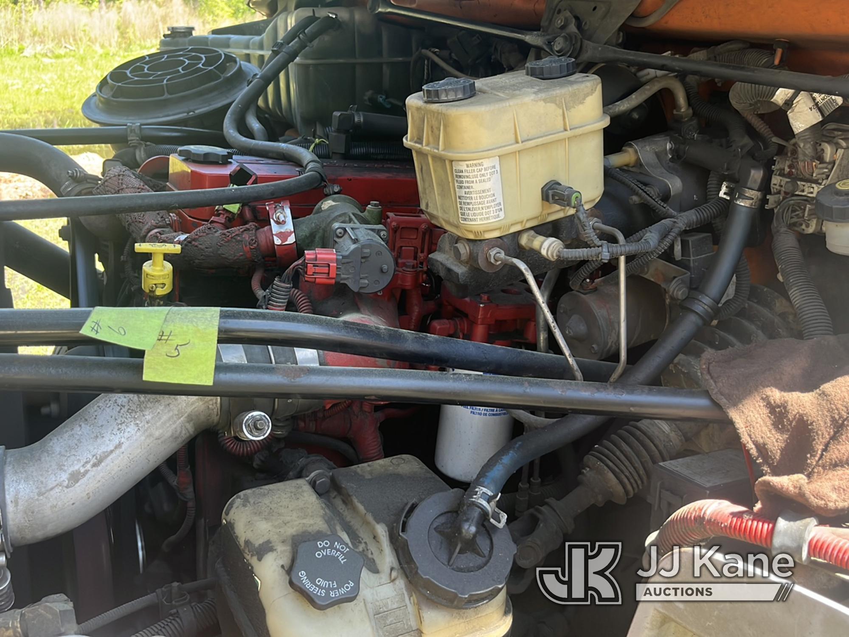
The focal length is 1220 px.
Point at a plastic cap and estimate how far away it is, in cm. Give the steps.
Location: (326, 571)
Opposite edges: (299, 543), (353, 599)
Apparent span = sqrt((353 - 299)^2 + (599 - 543)^2) = 78 px
True span: about 7.1 cm
Depth = focal length * true span / apparent span = 1220 * 7.1 / 78 = 111.1 cm
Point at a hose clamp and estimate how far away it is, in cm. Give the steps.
Location: (793, 535)
Opposite edges: (793, 511), (794, 560)
Apparent span = sqrt((794 - 793)^2 + (560 - 511)^2) = 49 px
True span: about 4.3 cm
Depth = focal length * true span / apparent span = 1220 * 4.3 / 49 = 107.1 cm
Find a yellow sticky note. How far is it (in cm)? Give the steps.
Location: (125, 325)
Opposite edges: (82, 326), (161, 325)
Apparent span = sqrt((161 - 82)^2 + (326 - 325)^2) = 79 px
True span: about 7.0 cm
Depth = focal length * true span / apparent span = 1220 * 7.0 / 79 = 108.1 cm
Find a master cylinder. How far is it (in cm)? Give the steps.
Location: (506, 146)
Opposite edges: (417, 180), (601, 110)
Apparent span = sqrt((601 - 417)^2 + (180 - 110)^2) = 197 px
True span: about 20.3 cm
Depth = focal length * true span / apparent span = 1220 * 20.3 / 197 = 125.7 cm
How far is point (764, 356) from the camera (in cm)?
124.4
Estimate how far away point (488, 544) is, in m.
1.161
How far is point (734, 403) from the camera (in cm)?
120.2
